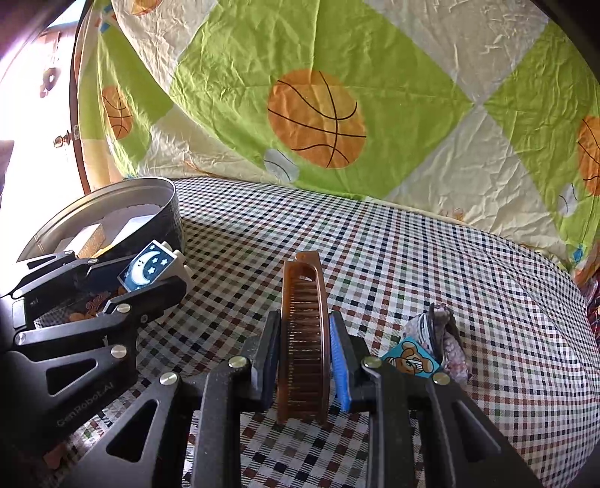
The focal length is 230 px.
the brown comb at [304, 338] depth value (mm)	108
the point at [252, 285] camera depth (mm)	211
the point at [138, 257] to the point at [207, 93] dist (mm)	347
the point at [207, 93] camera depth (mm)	303
